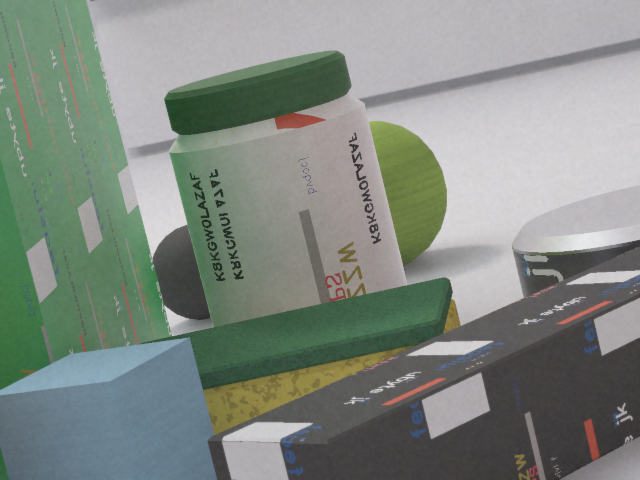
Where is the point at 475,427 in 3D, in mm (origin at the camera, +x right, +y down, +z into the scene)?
(37, 45, 512)

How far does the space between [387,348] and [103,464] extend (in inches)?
3.88

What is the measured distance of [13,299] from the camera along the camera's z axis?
624 mm

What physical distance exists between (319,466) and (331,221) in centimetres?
24.5

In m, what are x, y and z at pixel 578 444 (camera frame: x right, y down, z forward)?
(0.064, 0.051, 0.537)

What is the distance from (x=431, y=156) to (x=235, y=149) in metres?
0.18

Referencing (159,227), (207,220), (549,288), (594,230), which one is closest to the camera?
(549,288)

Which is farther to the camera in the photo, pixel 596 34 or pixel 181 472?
pixel 596 34

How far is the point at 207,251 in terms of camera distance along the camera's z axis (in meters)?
0.74

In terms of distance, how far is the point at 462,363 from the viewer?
1.724ft

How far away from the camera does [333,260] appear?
724mm

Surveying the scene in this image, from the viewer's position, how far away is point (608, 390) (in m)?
0.55

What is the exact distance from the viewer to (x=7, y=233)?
621 millimetres

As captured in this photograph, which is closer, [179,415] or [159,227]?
[179,415]

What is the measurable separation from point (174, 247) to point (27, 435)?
0.28 meters

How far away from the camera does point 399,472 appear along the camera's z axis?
495 mm

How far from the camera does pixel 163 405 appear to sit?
1.948 ft

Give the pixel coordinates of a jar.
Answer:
(281, 188)
